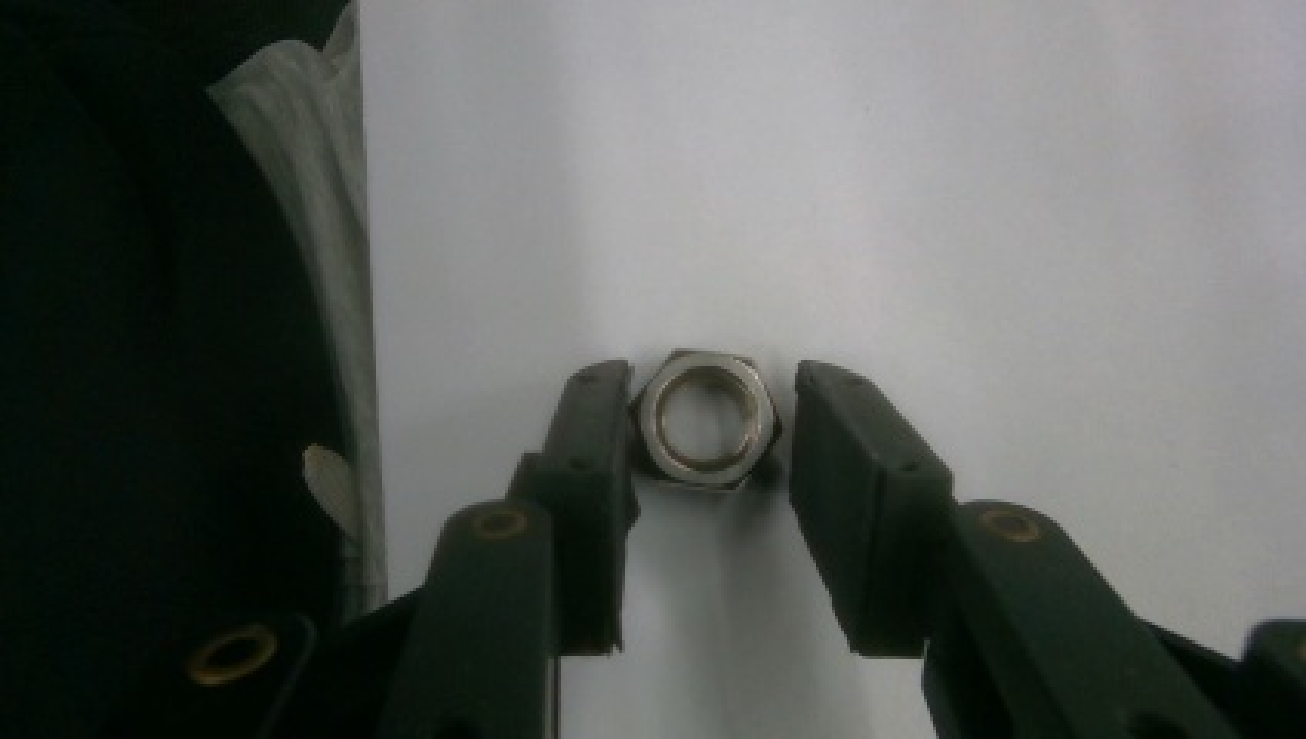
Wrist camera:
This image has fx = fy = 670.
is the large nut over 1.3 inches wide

No

